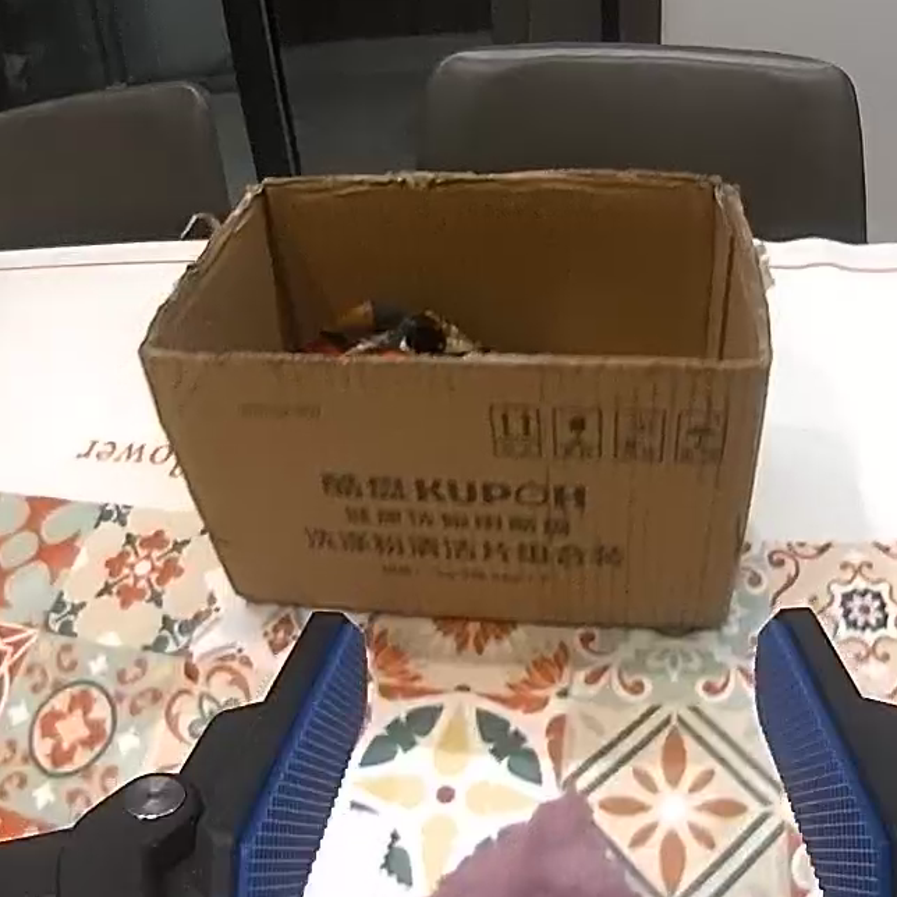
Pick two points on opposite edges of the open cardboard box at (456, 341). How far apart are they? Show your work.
Actual size: about 20.6 cm
Edges: (448, 619), (462, 172)
Size in the image = sqrt((462 - 448)^2 + (619 - 172)^2) = 447 px
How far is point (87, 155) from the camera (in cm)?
68.6
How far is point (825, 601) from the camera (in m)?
0.38
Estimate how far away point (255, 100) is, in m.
1.53
